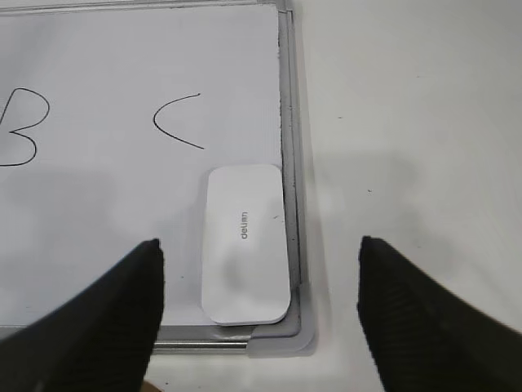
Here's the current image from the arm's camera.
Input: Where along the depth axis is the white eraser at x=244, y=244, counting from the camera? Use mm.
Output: 279 mm.
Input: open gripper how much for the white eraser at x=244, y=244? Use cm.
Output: 5.8 cm.
